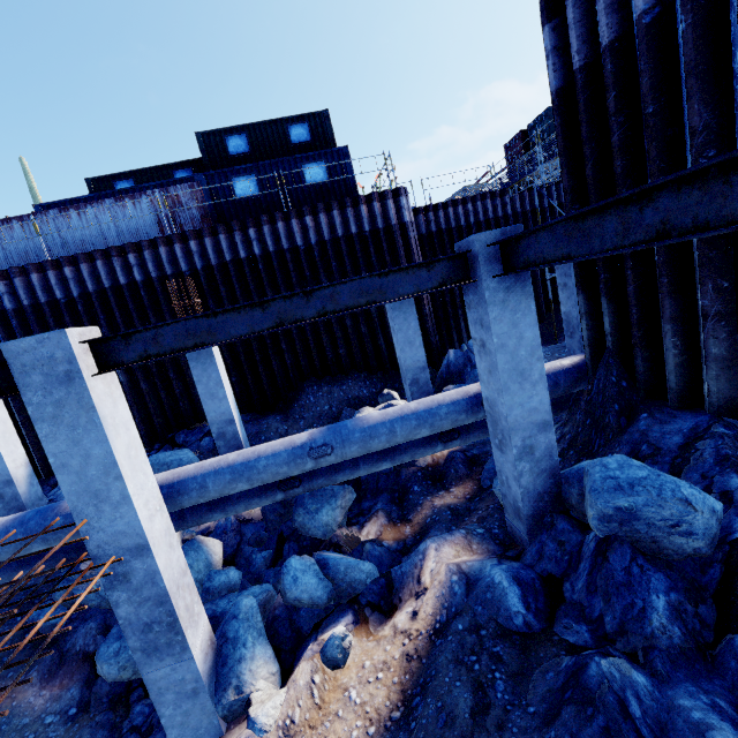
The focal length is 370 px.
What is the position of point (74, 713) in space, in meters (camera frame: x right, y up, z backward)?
(-4.22, -4.93, -5.29)

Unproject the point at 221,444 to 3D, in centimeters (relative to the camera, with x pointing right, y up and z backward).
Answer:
(-360, -185, -902)

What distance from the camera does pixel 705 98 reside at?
12.6 feet

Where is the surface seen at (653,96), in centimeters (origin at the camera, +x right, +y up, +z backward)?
(331, 318, -430)

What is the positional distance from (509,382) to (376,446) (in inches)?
111

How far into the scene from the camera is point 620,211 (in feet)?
8.64

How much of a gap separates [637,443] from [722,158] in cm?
414

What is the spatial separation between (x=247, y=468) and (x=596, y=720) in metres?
5.18

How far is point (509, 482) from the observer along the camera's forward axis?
506 cm

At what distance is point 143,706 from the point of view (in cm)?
534

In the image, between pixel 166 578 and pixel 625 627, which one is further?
pixel 166 578

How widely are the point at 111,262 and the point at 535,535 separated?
46.8 feet

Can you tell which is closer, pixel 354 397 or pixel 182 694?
pixel 182 694

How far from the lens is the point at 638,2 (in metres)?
4.18

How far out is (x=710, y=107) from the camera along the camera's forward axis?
12.6 feet

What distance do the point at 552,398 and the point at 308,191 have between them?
1263cm

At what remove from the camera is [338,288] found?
14.1 ft

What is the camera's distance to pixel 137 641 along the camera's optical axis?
4246 mm

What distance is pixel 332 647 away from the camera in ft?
14.9

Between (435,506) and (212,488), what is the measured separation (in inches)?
165

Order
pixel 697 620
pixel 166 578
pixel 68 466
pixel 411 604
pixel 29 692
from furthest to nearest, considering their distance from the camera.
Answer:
pixel 29 692
pixel 411 604
pixel 166 578
pixel 68 466
pixel 697 620

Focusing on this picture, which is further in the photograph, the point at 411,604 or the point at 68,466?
the point at 411,604

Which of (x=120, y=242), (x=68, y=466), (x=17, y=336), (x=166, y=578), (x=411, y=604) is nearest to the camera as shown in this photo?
(x=68, y=466)
